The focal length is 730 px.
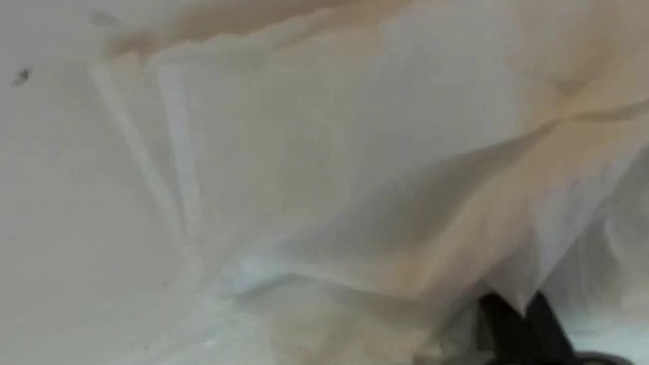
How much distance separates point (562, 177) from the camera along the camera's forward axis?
0.156m

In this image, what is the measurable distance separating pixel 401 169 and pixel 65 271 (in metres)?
0.084

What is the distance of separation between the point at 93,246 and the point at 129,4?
56 millimetres

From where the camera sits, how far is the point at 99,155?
0.170 meters

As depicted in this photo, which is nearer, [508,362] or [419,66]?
[508,362]

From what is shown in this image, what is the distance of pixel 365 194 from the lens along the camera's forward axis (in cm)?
16.5

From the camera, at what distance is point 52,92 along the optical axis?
0.548ft

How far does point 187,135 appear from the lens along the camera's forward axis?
167mm

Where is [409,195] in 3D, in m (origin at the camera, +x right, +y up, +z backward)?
(0.020, -0.003, -0.165)

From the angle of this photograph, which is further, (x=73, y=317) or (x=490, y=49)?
(x=73, y=317)

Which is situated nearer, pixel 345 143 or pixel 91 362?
pixel 345 143

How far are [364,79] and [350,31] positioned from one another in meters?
0.010

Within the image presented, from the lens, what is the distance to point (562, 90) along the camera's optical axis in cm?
15.9

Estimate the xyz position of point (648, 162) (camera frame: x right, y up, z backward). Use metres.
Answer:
(0.072, 0.005, -0.157)

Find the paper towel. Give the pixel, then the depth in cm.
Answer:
(383, 109), 16.0 cm

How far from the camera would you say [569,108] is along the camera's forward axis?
15.9cm

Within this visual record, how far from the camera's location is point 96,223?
174 mm

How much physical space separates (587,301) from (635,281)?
0.012 metres
